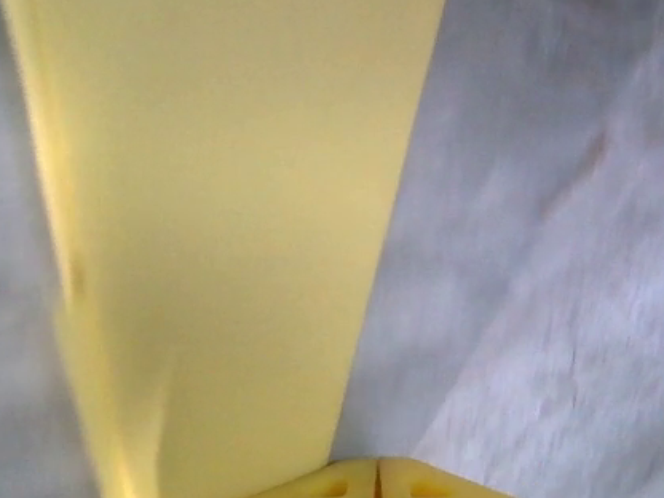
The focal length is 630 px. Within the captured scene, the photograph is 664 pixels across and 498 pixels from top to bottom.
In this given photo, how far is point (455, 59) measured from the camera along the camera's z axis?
0.283 ft

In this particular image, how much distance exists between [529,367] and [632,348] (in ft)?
0.123

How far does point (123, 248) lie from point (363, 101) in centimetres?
3.4

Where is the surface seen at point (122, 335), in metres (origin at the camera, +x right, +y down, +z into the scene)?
(-0.022, 0.009, 0.067)

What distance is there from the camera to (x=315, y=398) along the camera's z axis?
8.4 cm

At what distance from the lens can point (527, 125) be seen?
9.8 centimetres

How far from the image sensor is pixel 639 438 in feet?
0.477

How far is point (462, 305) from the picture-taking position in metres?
0.098

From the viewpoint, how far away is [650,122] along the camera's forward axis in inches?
4.67

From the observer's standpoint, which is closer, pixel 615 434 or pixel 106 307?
pixel 106 307

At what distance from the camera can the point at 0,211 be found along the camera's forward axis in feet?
0.191

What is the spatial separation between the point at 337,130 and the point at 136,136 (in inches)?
0.98

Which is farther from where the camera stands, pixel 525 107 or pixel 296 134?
pixel 525 107

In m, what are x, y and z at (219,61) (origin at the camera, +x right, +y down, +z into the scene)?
(-0.012, -0.020, 0.068)

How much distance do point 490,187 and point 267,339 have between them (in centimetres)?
4.2

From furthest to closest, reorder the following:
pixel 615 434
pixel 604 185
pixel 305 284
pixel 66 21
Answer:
pixel 615 434
pixel 604 185
pixel 305 284
pixel 66 21

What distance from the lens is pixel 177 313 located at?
7.1 centimetres

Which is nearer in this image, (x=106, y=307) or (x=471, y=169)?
(x=106, y=307)

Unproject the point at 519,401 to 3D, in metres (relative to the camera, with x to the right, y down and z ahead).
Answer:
(0.034, 0.028, 0.112)

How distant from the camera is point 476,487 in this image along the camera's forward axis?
7.8cm

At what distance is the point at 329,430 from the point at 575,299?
0.057 m

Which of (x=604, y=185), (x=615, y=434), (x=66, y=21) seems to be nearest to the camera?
(x=66, y=21)

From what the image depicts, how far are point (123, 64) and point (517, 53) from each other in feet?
0.192
